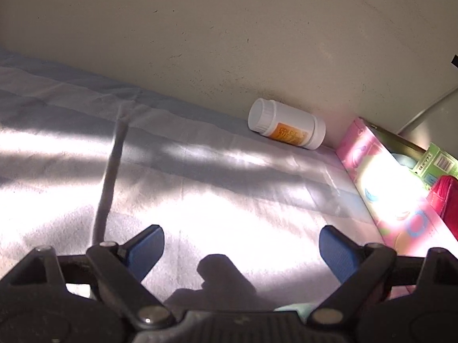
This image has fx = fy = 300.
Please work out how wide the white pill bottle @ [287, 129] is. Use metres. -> About 0.049 m, judging by the image.
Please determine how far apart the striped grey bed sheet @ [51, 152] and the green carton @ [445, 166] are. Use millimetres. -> Estimated: 480 mm.
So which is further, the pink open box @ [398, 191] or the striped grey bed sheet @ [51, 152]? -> The pink open box is farther.
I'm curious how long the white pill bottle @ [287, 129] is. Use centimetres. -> My estimate is 11.2 cm.
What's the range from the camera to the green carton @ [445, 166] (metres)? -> 0.355 m.
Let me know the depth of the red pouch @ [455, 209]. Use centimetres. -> The camera is 29.7 cm from the red pouch @ [455, 209].
